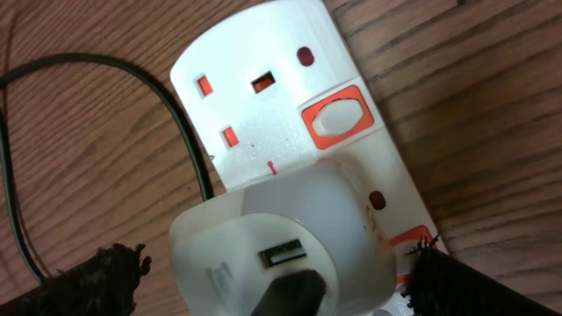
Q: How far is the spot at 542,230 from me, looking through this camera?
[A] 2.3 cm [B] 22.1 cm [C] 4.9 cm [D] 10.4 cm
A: D
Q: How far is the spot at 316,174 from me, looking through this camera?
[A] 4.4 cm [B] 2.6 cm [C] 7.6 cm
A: C
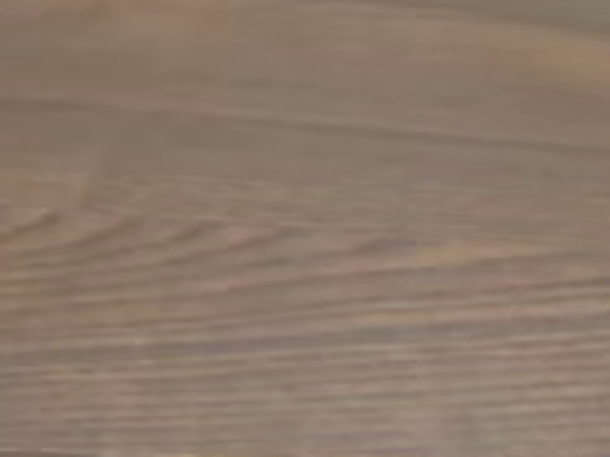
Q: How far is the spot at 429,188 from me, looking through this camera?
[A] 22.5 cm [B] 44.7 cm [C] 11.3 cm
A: B
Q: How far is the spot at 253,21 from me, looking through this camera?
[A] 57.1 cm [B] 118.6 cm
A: A
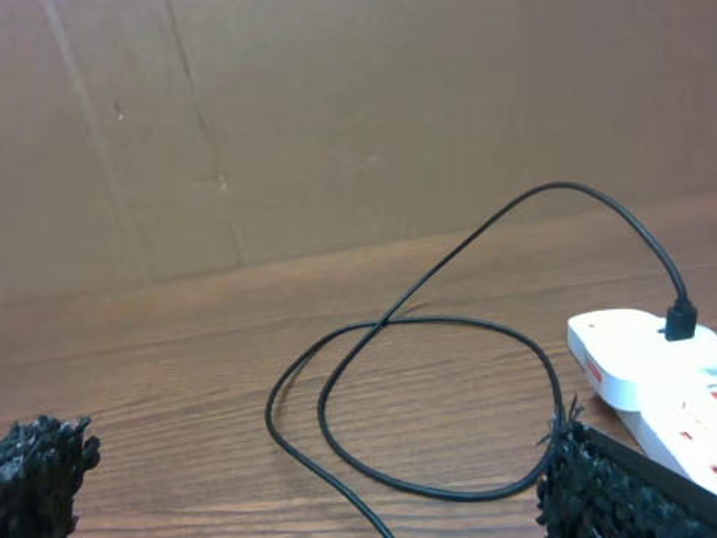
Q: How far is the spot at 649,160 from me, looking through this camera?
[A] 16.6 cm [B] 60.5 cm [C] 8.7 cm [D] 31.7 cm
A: B
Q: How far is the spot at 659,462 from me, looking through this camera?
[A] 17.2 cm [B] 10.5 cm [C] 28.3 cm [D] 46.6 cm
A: C
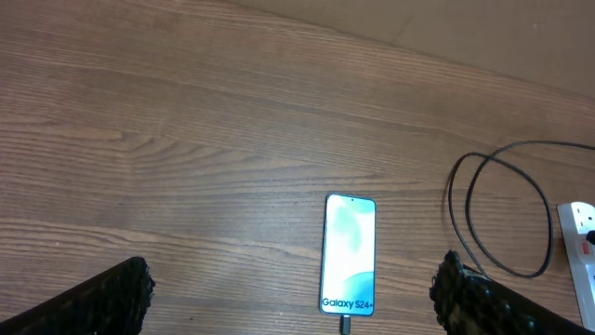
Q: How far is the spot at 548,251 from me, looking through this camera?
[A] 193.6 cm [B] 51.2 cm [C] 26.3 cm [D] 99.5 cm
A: B
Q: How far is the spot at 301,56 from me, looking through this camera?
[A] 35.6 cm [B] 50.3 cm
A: B
